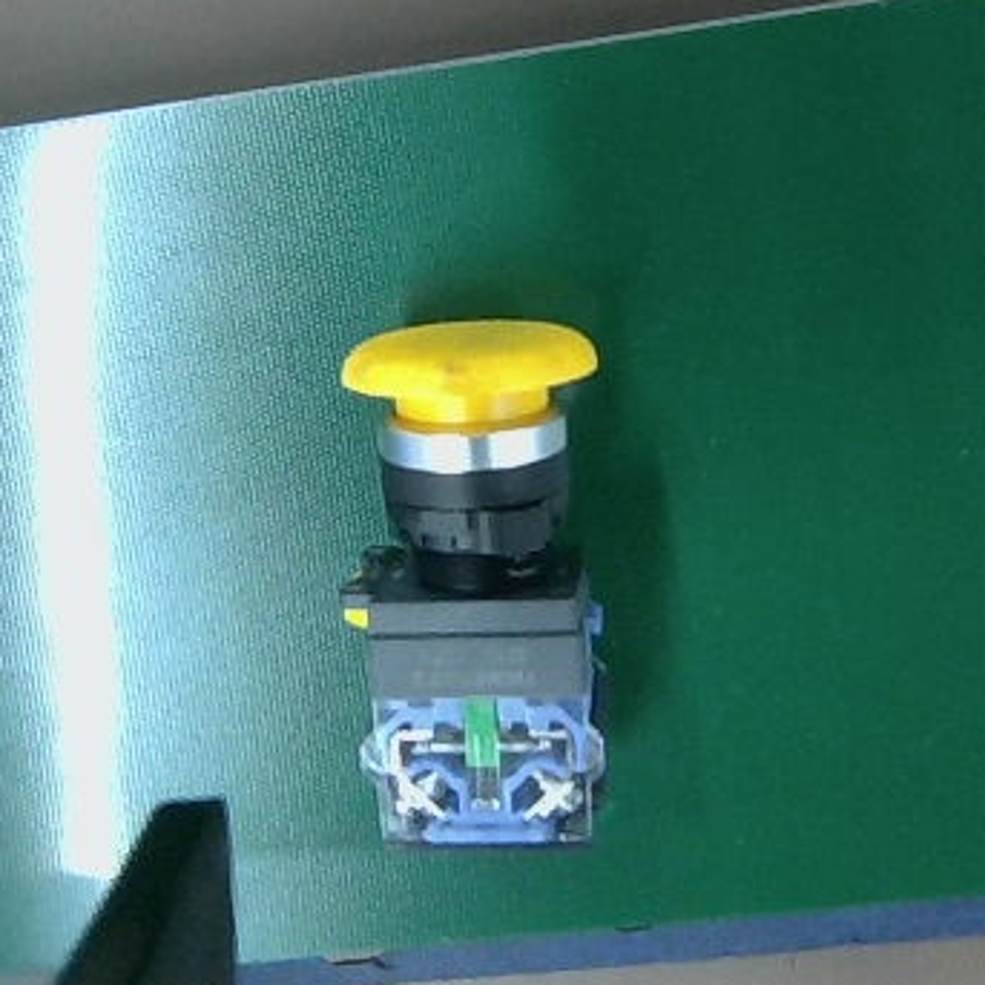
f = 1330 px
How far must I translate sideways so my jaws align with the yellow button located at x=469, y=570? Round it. left: 2 centimeters
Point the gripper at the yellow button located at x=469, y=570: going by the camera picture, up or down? up
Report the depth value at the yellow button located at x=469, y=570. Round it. about 20 centimeters
